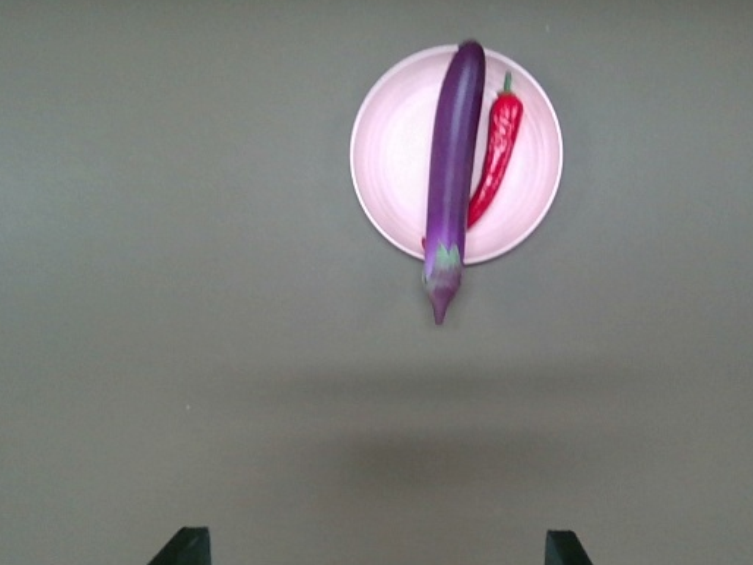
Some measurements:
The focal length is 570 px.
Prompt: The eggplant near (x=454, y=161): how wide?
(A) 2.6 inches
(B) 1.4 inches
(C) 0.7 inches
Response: B

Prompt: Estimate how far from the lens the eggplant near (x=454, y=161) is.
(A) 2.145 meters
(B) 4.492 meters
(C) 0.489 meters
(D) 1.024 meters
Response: C

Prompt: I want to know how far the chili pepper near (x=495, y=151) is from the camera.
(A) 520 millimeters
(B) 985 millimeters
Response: A

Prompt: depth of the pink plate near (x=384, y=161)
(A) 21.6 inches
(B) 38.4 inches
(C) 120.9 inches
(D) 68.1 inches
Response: A

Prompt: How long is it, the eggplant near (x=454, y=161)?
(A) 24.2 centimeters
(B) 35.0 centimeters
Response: A

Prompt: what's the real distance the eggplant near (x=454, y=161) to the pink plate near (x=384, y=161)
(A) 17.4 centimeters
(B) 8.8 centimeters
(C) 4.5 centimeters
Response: B

